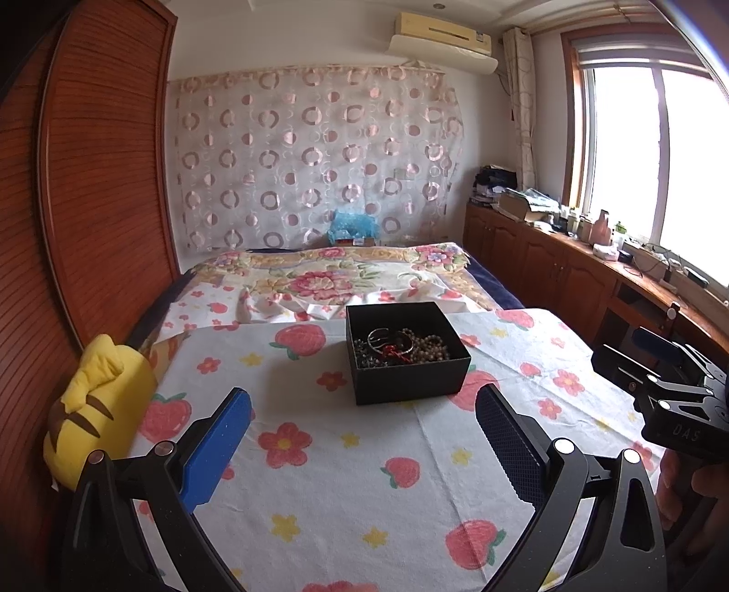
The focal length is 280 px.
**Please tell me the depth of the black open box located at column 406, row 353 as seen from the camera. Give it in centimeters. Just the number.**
33.6

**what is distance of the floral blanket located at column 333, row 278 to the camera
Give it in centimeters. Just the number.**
125.0

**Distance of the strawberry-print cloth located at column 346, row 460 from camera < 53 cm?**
yes

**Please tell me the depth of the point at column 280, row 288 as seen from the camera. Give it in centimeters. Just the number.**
114.7

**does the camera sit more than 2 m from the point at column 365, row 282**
no

